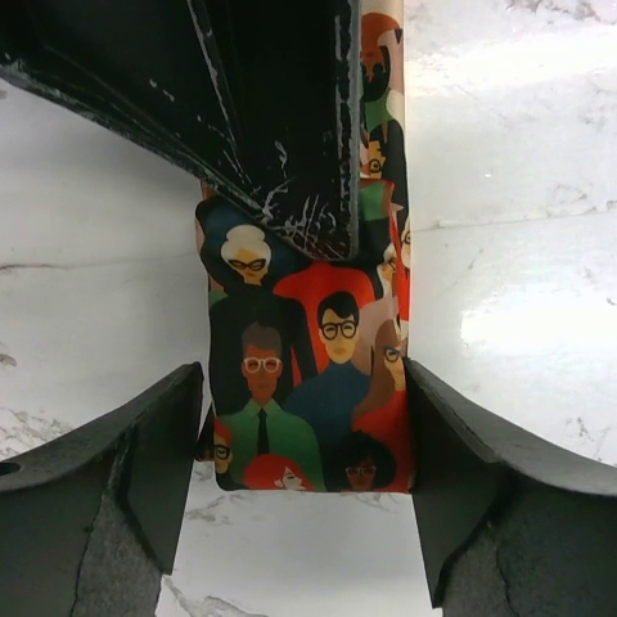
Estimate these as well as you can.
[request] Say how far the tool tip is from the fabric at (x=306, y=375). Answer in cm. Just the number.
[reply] 3.3
